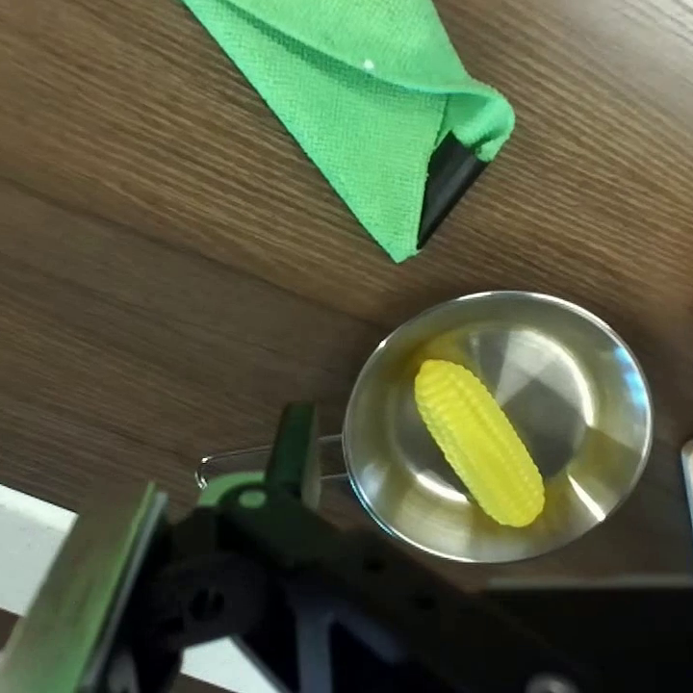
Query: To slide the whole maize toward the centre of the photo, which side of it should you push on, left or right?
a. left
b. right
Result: b
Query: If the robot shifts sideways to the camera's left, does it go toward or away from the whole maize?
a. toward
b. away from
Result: b
